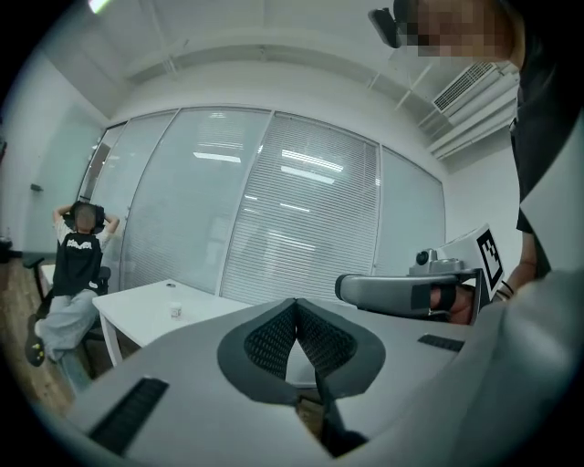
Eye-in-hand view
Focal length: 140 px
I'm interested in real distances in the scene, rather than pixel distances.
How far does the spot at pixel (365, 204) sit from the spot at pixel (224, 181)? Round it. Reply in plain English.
As the crow flies, the spot at pixel (224, 181) to the spot at pixel (365, 204) is 109cm.
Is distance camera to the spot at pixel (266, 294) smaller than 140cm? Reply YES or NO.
YES
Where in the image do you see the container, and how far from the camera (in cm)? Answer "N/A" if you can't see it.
(175, 311), 42cm
